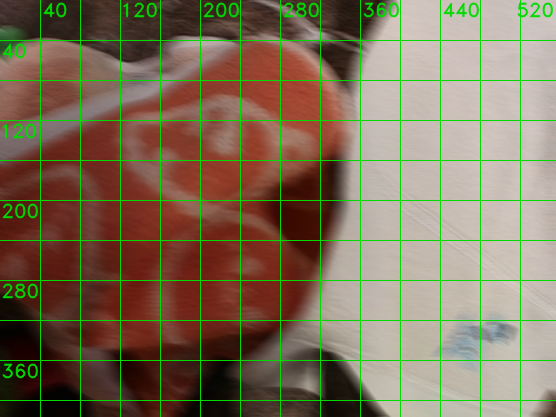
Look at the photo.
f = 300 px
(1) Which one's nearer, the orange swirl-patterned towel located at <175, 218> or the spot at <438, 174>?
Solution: orange swirl-patterned towel located at <175, 218>
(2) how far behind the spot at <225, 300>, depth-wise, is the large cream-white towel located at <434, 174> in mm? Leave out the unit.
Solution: 46
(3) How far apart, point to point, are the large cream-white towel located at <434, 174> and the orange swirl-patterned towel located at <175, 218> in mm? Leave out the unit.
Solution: 116
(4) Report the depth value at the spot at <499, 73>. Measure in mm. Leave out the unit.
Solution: 124
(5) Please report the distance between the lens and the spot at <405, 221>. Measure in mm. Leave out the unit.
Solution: 124
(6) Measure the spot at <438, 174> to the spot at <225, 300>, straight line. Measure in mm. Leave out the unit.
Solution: 110
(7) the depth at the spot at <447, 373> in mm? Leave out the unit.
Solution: 126
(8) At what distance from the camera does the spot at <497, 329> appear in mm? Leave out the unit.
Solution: 125
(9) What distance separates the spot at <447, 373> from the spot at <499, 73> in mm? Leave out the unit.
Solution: 173
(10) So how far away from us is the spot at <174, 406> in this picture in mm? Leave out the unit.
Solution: 113
